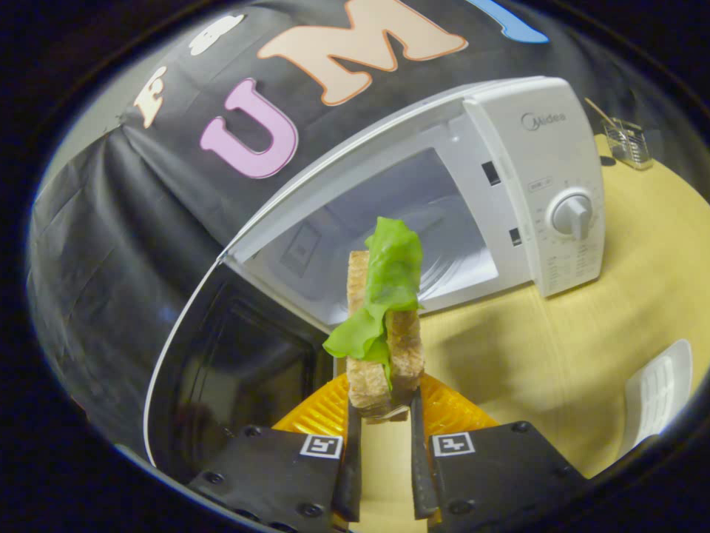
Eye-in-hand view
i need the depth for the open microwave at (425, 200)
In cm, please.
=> 36.8
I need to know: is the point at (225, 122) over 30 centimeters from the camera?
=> Yes
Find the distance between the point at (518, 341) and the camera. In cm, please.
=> 21.1
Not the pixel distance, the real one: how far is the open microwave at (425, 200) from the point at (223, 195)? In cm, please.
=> 60.8
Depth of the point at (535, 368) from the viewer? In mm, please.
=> 176
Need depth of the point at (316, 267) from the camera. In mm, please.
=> 377
